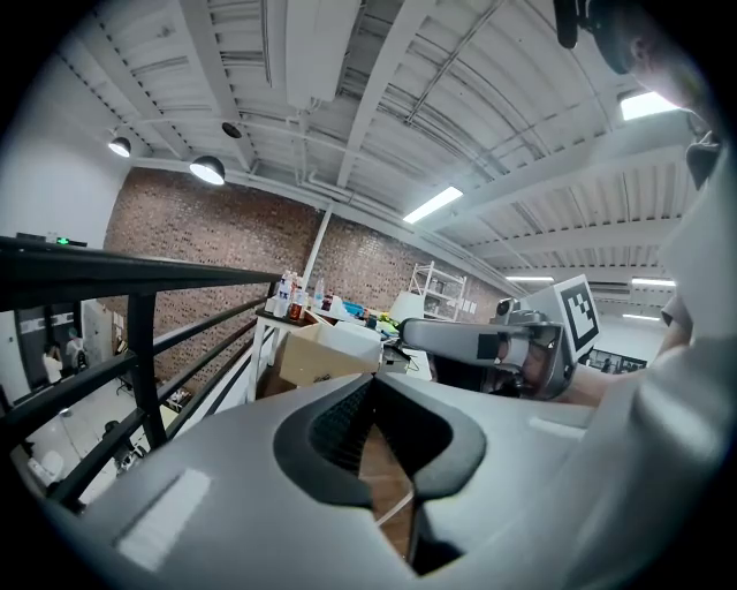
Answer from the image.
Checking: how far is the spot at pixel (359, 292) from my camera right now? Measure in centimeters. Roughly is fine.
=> 354 cm, roughly.
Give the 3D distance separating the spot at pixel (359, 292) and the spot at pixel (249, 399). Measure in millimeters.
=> 2737 mm
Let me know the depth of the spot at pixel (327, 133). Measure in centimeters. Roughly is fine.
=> Roughly 190 cm.
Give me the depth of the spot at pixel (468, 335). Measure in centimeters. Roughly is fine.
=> Approximately 11 cm.
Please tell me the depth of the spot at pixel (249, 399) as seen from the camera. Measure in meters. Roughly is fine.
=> Roughly 1.00 m.
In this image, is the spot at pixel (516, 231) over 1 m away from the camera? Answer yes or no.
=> Yes.
